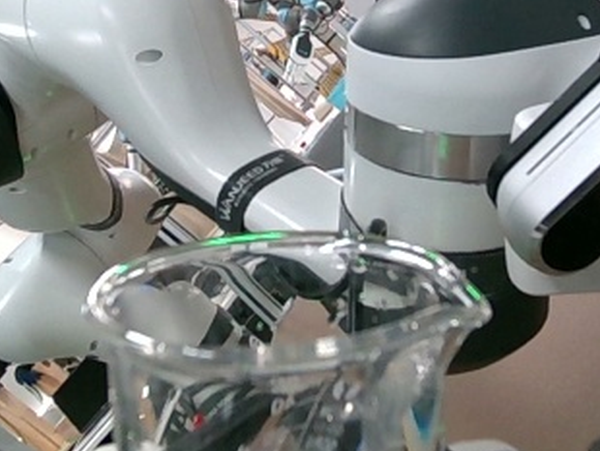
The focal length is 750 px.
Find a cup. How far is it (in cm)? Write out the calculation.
Pixel: (281, 359)
Opposite edges: (115, 409), (440, 409)
Span in the image = 440 − 115 = 325 px
Actual span ≈ 4.8 cm
Depth = focal length × actual span ÷ span in the image = 750 × 4.8 ÷ 325 = 11.1 cm
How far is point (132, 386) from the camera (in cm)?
10.3
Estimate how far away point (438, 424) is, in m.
0.12
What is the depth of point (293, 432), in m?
0.11
